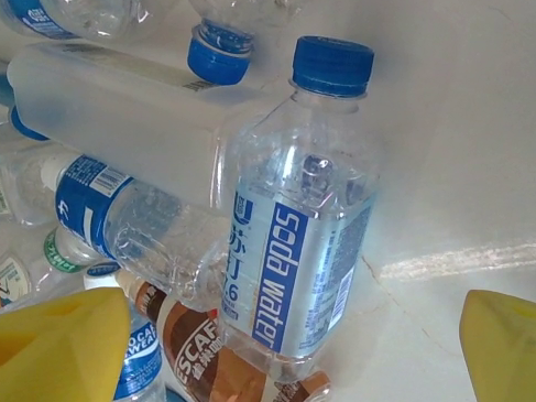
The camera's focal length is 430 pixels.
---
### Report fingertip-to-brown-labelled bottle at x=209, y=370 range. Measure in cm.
17.5 cm

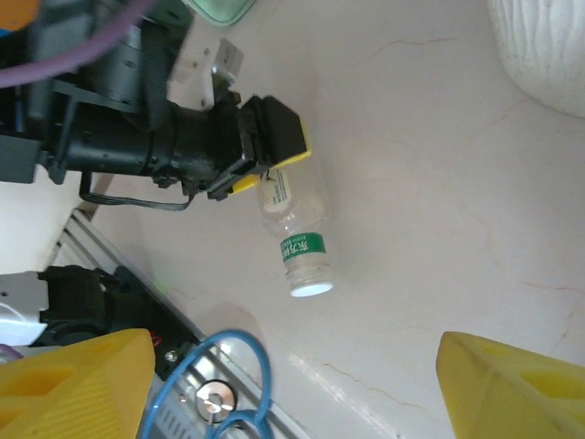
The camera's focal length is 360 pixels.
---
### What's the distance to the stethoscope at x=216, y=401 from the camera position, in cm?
39.2 cm

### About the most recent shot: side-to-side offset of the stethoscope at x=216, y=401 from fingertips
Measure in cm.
8.5 cm to the left

